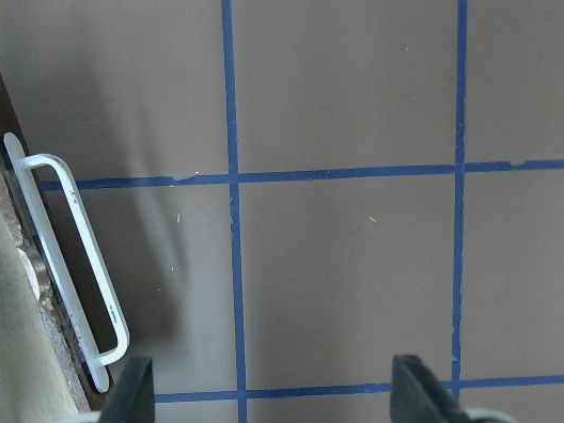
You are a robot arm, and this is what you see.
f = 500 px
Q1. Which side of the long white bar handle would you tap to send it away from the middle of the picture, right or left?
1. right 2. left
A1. 1. right

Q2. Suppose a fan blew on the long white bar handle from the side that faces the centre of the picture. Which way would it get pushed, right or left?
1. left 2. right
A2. 1. left

